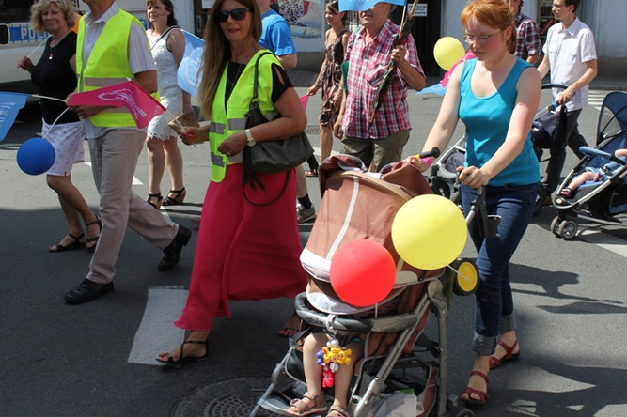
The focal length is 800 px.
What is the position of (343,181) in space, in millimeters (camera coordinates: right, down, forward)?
(127, -113, 3356)

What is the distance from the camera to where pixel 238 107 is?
420 cm

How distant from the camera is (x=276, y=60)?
4260 mm

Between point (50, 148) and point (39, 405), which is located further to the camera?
point (50, 148)

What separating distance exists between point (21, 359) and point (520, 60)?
3.09 meters

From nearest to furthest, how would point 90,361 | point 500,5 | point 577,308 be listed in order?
point 500,5 < point 90,361 < point 577,308

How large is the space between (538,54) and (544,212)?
1.49 m

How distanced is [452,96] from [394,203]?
105 cm

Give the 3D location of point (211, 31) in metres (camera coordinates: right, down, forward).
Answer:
(-0.55, -0.96, 4.33)

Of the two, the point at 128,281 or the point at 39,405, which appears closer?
the point at 39,405

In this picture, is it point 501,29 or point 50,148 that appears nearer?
point 501,29

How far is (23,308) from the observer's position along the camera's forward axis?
16.9 ft

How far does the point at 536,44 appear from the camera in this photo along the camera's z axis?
742 cm

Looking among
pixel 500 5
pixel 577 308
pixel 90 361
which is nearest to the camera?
pixel 500 5

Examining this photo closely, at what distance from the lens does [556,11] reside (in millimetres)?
7494

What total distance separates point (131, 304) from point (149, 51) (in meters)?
1.66

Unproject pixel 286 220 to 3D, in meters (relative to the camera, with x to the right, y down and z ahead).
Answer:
(-0.16, 0.07, 4.54)

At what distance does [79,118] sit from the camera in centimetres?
584

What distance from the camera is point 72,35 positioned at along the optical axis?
5.78 m

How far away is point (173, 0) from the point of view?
65.9 ft

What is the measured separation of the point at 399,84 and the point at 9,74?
8771mm

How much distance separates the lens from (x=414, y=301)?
3288mm

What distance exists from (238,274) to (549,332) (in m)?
1.92
